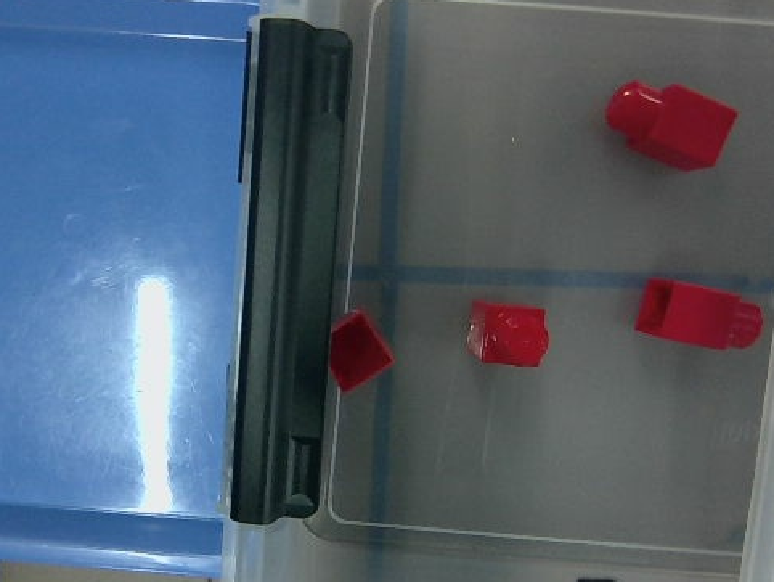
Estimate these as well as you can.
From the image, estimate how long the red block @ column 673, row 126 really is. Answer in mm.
approx. 61 mm
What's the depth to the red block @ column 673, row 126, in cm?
approx. 38.3 cm
